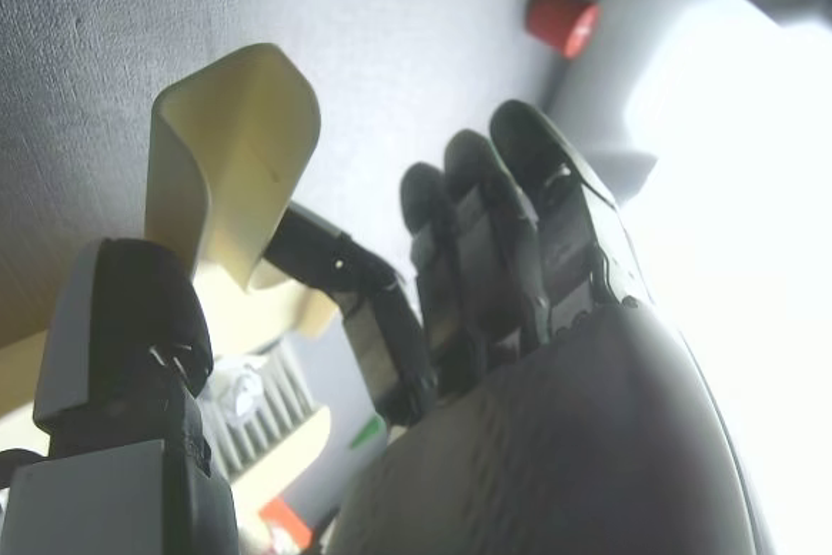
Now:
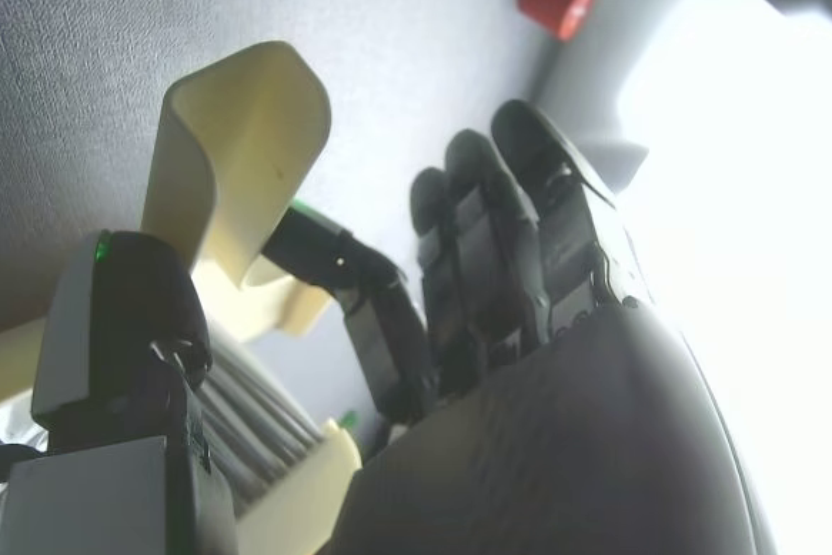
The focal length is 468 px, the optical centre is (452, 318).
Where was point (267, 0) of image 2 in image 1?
[295, 36]
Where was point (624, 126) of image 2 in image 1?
[632, 135]
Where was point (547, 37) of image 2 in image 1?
[554, 56]
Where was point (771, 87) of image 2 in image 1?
[773, 95]
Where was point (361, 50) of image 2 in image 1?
[379, 76]
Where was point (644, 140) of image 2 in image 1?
[653, 148]
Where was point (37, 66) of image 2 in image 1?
[100, 102]
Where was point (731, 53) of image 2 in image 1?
[733, 63]
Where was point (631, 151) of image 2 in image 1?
[640, 159]
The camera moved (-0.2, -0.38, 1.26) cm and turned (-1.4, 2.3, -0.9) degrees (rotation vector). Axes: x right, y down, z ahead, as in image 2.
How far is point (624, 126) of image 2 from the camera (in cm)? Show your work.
In image 1: (632, 135)
Lens distortion: small
With the camera's turn undone = (632, 135) rotated by (1.4, -2.3, 0.9) degrees = (615, 127)
Disparity in x = 615 - 624 = -9 px, too small to triangulate
Estimated depth ≈ 33.3 cm
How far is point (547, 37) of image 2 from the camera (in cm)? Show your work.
In image 1: (554, 56)
Lens distortion: small
With the camera's turn undone = (554, 56) rotated by (1.4, -2.3, 0.9) degrees = (540, 44)
Disparity in x = 540 - 547 = -7 px, too small to triangulate
Estimated depth ≈ 30.8 cm
